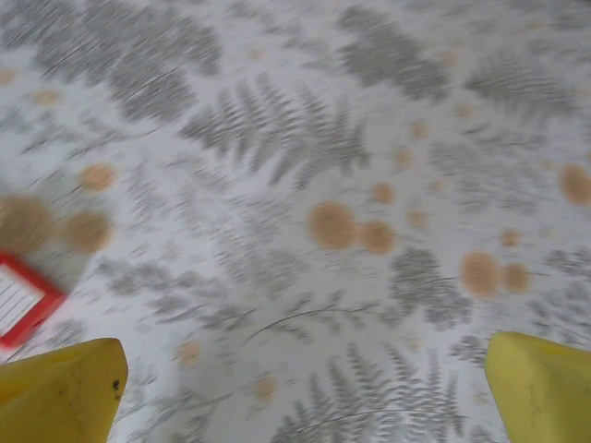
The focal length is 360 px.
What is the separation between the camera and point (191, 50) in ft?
0.945

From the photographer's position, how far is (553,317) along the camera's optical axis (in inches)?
13.27

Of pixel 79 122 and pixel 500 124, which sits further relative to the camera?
pixel 500 124

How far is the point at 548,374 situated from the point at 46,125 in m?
0.300

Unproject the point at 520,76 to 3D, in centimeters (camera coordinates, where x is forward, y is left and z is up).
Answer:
(39.7, -24.7, 16.3)

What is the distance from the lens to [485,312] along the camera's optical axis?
316 millimetres

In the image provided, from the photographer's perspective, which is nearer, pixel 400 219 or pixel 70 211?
pixel 70 211

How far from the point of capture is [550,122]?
1.295ft

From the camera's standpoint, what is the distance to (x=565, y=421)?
0.067 meters

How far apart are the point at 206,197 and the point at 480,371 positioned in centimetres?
26.8

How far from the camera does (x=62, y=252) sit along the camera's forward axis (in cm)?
23.2

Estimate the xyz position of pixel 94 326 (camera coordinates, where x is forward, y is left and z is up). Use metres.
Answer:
(0.228, 0.130, -0.067)

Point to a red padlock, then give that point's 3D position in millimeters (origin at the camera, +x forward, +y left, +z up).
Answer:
(22, 296), at (204, 158, -43)

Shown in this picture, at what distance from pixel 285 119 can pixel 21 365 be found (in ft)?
0.841

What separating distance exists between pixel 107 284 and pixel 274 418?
0.145 metres

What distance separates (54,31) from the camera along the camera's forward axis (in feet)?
0.853

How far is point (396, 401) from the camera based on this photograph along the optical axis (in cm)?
27.5

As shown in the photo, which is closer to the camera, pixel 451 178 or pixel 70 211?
pixel 70 211
